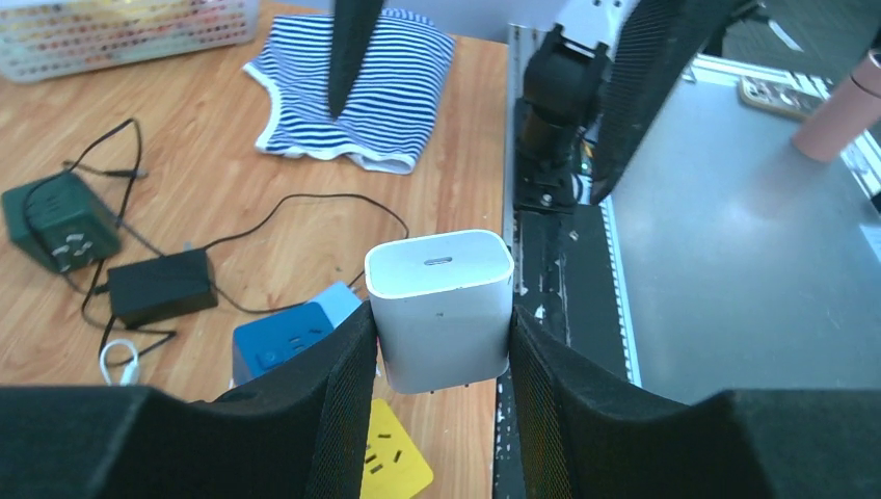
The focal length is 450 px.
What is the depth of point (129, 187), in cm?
44.1
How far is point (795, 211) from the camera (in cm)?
56.9
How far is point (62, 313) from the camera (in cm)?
36.1
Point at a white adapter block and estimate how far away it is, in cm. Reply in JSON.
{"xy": [438, 276], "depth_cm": 12.5}
